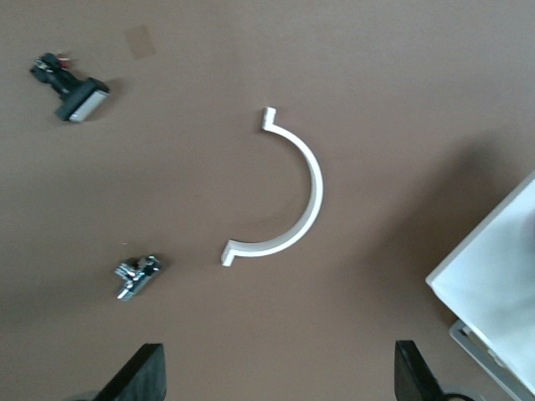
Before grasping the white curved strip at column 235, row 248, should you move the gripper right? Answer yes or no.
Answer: no
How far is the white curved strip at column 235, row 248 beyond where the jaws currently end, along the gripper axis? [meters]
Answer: 0.300
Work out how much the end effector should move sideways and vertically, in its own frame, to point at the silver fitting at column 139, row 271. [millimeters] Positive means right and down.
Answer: -181, 40
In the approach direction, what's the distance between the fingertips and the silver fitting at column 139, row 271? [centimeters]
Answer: 27.5
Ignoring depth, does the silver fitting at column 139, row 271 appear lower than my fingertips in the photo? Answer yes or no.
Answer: no
